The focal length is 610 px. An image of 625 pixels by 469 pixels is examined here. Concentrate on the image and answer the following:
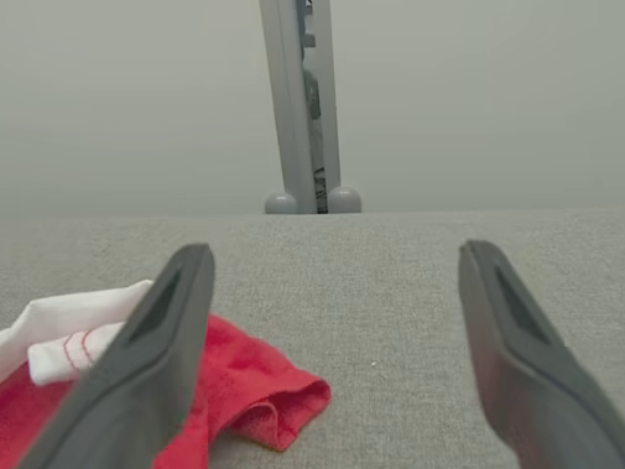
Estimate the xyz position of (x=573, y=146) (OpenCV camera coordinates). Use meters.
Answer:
(0.284, -0.096, 0.652)

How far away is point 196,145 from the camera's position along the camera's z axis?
0.697 metres

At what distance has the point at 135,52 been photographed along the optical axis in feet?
2.133

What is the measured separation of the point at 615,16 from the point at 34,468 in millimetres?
655

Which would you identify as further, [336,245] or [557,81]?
[557,81]

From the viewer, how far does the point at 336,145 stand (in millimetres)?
691

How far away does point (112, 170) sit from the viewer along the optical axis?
723 mm

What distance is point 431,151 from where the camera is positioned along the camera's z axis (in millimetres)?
679

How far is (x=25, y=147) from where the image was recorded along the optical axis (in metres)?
0.720

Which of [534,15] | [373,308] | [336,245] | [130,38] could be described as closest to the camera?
[373,308]

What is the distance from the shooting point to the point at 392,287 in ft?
1.069

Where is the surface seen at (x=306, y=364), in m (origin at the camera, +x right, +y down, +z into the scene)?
(-0.003, 0.057, 0.274)

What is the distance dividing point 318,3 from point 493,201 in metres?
0.295

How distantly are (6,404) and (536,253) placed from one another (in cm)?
27.5

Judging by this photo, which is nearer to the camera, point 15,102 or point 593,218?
point 593,218

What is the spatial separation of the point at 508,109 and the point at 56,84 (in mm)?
497

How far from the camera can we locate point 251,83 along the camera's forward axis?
2.148 ft

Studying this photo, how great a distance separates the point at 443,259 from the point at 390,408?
124mm

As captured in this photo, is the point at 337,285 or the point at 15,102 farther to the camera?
the point at 15,102

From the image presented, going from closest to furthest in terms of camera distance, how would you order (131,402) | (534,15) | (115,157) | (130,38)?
1. (131,402)
2. (534,15)
3. (130,38)
4. (115,157)

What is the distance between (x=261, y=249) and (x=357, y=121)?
1.114ft

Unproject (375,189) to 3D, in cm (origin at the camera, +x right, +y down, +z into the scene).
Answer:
(7.3, -5.3, 71.3)

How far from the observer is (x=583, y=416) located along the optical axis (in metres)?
0.072
